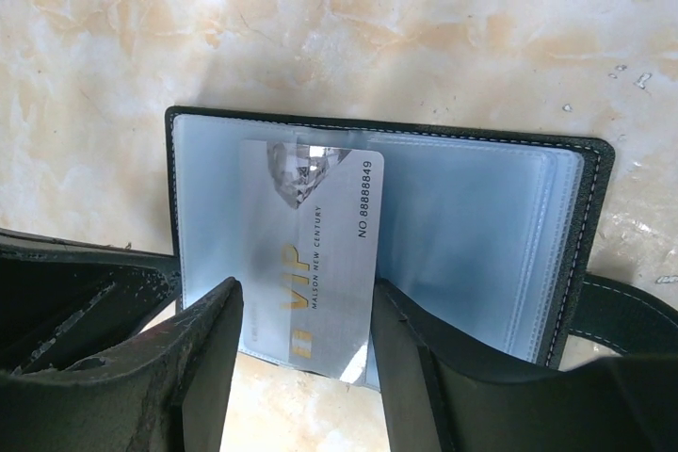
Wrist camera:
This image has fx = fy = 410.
(1) If you swept your gaze across the photo from one side edge to the other, which edge, right or left, should you start from to reach the card holder at (493, 193) as early as possible?
Options: left | right
Solution: right
(2) Suppose someone pokes the card holder at (493, 193) so it slides left in the picture; does it go away from the centre or toward the centre of the frame?
Options: away from the centre | toward the centre
Solution: toward the centre
